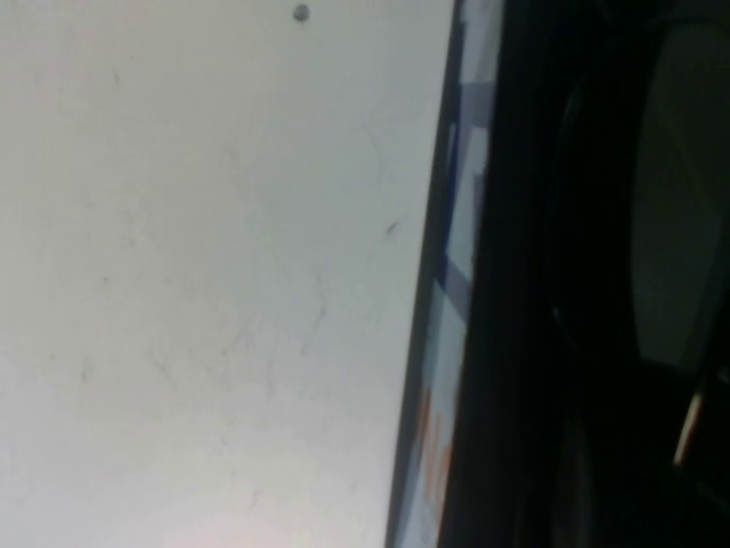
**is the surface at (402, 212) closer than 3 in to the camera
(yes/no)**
No.

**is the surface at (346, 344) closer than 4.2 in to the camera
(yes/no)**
No.

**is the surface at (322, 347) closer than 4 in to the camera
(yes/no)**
No.

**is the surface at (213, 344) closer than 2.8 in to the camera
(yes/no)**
No.

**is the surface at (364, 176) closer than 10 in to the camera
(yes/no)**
Yes.

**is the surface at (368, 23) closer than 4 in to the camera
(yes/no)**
No.

